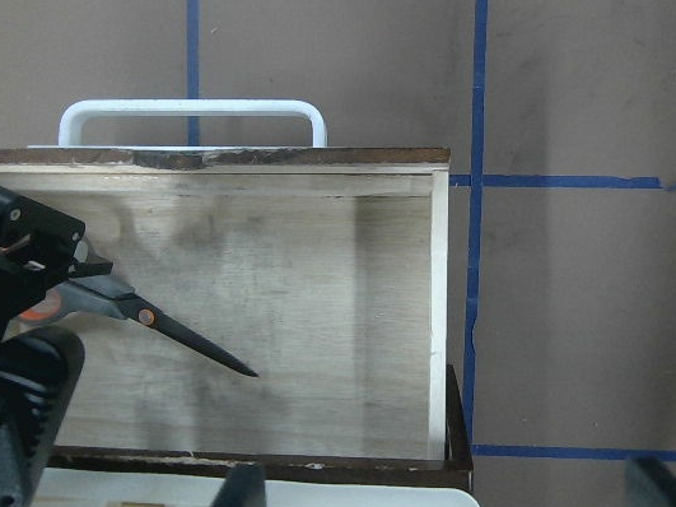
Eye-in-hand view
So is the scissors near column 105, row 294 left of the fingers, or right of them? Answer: Left, judging by the image.
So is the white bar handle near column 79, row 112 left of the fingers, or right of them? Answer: Left, judging by the image.
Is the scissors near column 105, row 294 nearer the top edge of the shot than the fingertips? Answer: Yes.
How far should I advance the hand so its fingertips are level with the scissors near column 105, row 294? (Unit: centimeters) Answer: 21.0 centimeters from the fingertips.
